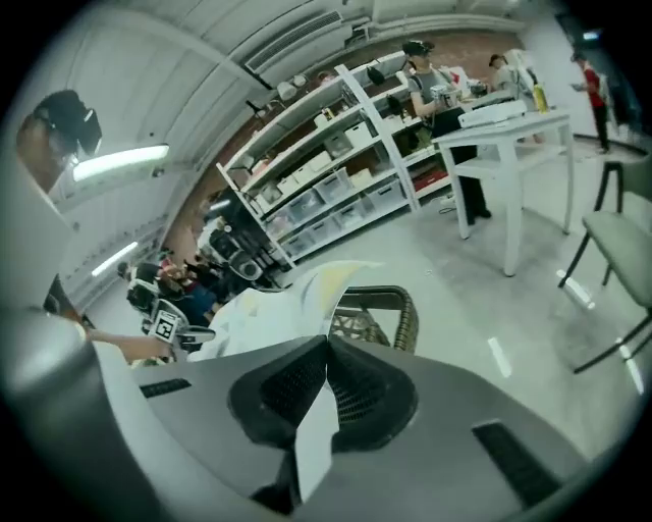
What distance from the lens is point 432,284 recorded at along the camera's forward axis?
90.2cm

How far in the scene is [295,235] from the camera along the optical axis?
2.16 metres

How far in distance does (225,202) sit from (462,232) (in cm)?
309.4

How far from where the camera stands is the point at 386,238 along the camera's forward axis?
166.9 centimetres

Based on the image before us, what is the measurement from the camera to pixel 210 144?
2097 millimetres

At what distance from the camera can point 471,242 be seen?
3.041ft

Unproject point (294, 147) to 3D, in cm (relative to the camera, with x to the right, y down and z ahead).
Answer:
(-38.4, -130.9, 155.7)

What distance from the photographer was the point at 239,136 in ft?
6.54

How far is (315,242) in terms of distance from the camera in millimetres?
2231

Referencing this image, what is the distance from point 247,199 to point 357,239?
1.66 meters

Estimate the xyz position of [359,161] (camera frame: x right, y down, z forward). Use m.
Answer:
(0.458, -1.445, 2.041)

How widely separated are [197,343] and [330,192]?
6.016ft

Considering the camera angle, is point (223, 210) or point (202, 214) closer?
point (223, 210)

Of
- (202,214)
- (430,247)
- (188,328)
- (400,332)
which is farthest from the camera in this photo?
(202,214)

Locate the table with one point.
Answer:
[277, 318]

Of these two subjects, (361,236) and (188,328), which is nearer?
(188,328)

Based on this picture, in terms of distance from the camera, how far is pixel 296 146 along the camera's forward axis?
155.0cm

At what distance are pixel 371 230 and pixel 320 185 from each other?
2.852ft
